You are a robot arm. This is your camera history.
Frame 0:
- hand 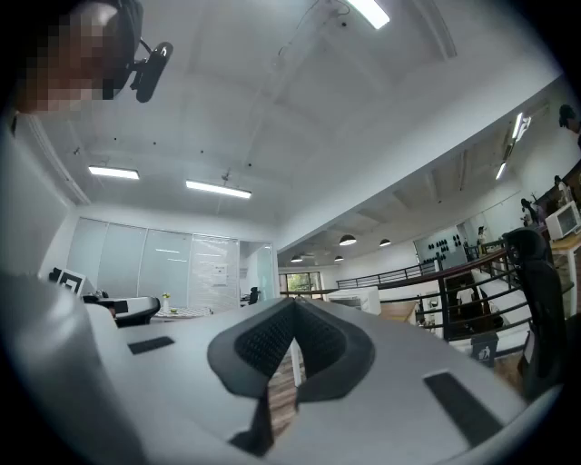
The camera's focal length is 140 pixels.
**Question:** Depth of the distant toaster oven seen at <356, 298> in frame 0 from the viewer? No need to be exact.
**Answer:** 1.0 m

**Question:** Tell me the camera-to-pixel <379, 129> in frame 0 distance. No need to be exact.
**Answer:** 1.7 m

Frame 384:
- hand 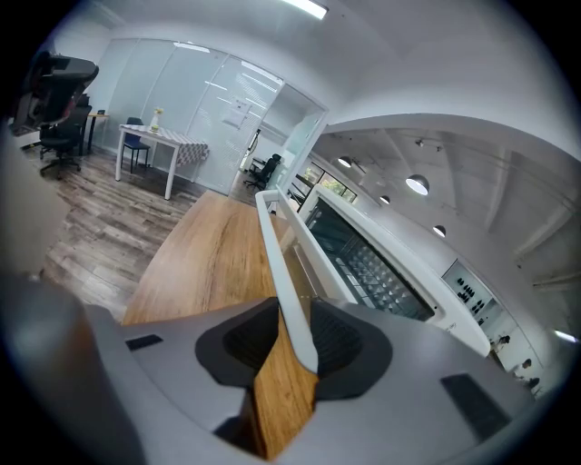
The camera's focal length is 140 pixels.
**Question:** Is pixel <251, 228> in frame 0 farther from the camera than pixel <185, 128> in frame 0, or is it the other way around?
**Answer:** Pixel <251, 228> in frame 0

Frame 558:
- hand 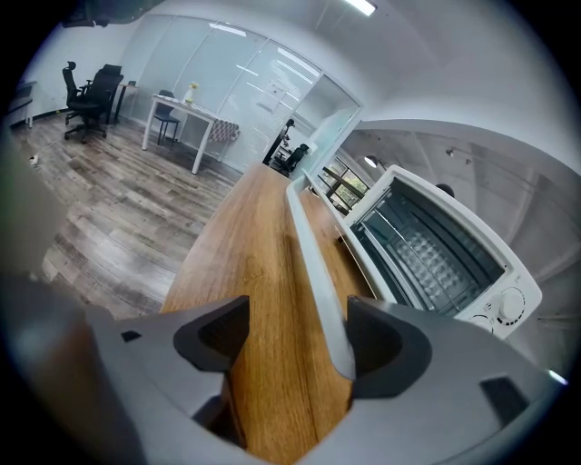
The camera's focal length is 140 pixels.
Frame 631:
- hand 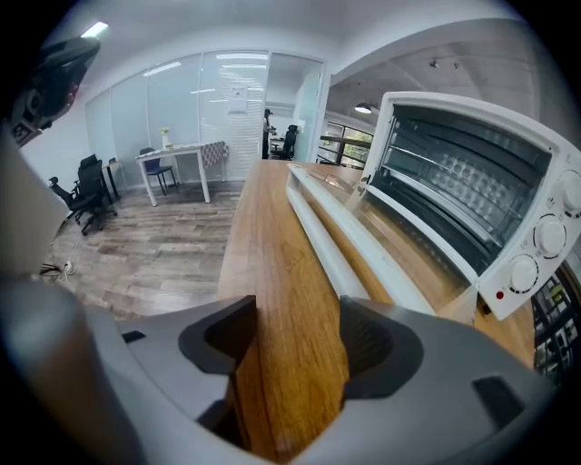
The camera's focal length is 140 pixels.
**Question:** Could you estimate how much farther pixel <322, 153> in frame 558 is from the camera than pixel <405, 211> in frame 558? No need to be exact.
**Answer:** 2.1 m

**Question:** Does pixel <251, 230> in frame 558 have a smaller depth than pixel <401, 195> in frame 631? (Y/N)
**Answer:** Y

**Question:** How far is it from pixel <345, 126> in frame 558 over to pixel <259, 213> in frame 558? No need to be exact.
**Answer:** 2.8 m

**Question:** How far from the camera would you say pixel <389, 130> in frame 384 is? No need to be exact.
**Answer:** 2.9 m

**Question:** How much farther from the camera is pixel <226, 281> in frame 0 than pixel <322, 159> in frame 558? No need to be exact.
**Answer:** 0.4 m

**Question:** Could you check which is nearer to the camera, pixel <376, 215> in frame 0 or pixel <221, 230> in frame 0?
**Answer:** Pixel <221, 230> in frame 0

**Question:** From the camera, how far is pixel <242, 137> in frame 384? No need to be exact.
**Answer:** 2.1 m

